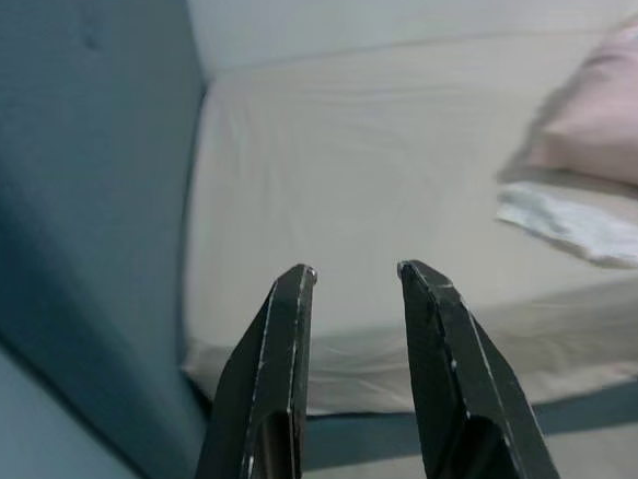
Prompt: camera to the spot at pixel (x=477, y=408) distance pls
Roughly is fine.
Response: 67 millimeters

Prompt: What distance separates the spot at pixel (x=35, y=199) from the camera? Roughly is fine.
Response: 303 millimeters

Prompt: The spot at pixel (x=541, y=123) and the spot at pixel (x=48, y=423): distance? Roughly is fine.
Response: 865 millimeters

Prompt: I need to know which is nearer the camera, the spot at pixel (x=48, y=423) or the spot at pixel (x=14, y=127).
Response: The spot at pixel (x=14, y=127)

